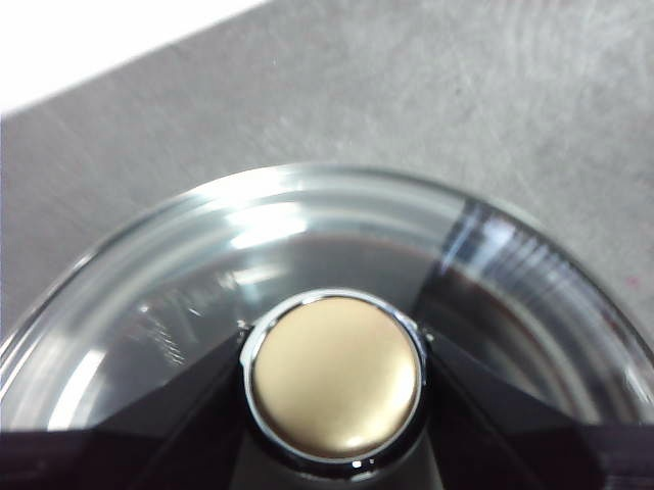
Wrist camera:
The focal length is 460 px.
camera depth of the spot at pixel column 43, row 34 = 445 mm
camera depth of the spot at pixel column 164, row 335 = 171 mm
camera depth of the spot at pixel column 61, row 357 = 157 mm
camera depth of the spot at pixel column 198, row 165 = 431 mm
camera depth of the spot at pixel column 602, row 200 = 419 mm
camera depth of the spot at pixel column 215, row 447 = 103 mm
